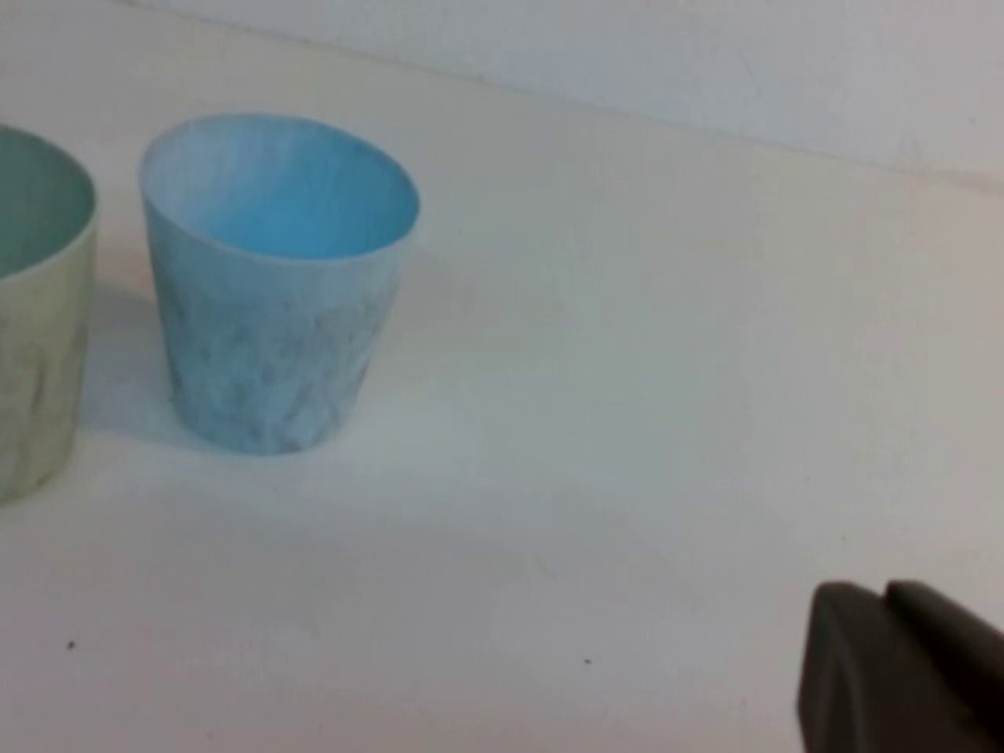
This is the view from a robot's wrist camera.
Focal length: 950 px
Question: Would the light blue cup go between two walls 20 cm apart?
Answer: Yes

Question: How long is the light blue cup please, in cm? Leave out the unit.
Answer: 9.9

